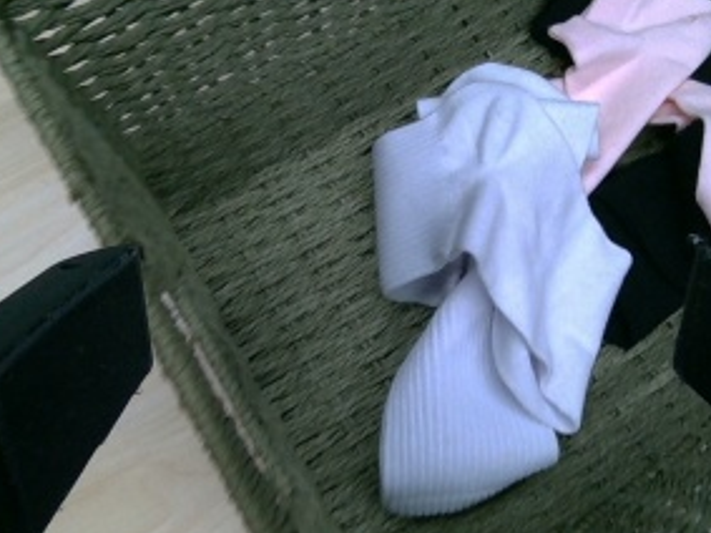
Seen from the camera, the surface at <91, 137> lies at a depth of 188 mm.
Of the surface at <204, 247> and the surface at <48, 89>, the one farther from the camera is the surface at <204, 247>.
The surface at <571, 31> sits 260 mm from the camera.
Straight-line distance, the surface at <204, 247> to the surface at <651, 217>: 212 mm.
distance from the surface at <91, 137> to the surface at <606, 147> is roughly 221 mm
